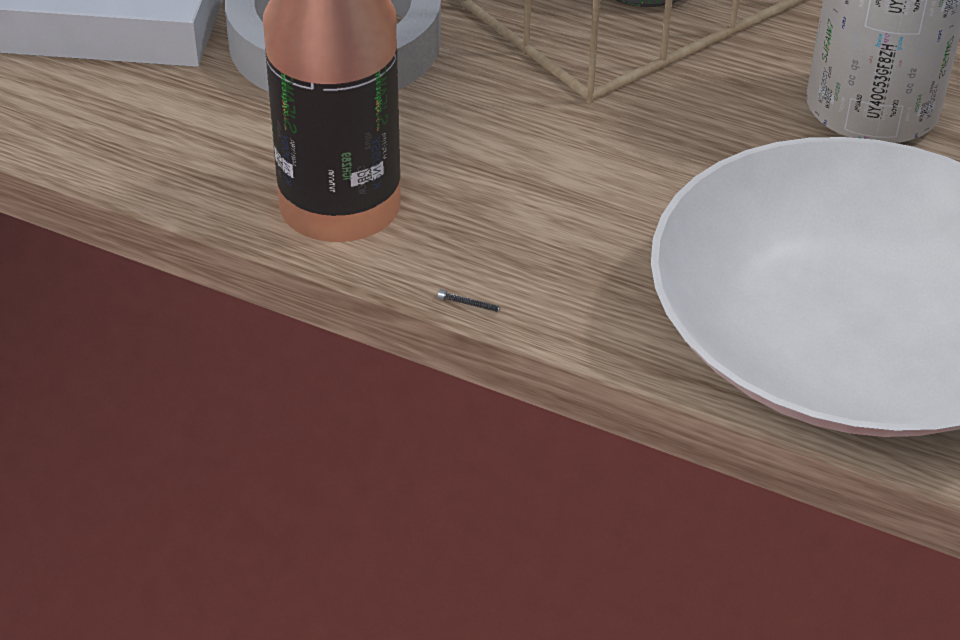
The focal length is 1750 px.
[request] Which has the larger distance to the camera, pixel (389, 12) or pixel (264, 65)?
[reply] My answer is pixel (264, 65).
[request] How much distance separates the camera from pixel (367, 448)?
[reply] Roughly 158.4 centimeters.
[request] Which object has the greater depth, pixel (84, 267) or pixel (360, 210)?
[reply] Pixel (84, 267) is further.
[request] how far is the bowl at (823, 281) from the bolt at (465, 300) in real life
[reply] About 15.1 centimeters apart.
[request] The bolt at (465, 300) is how far from the camera?
[reply] It's roughly 72.6 centimeters from the lens.
